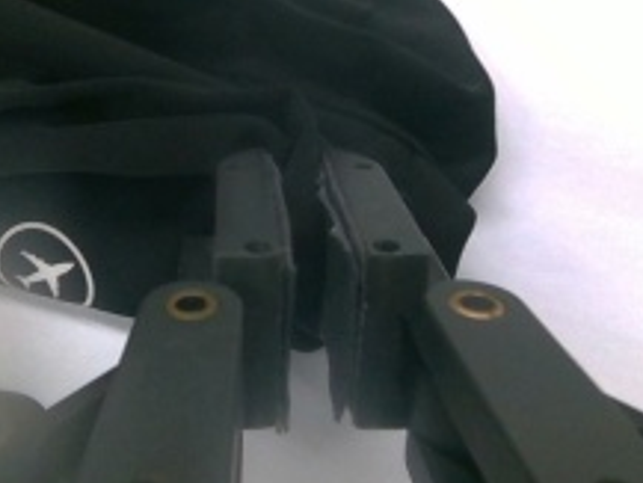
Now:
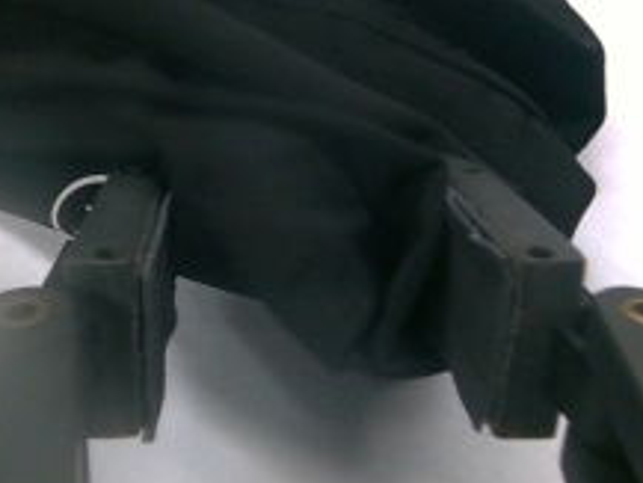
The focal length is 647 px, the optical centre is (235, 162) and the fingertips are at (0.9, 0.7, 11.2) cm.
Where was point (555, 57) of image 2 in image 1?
[440, 102]
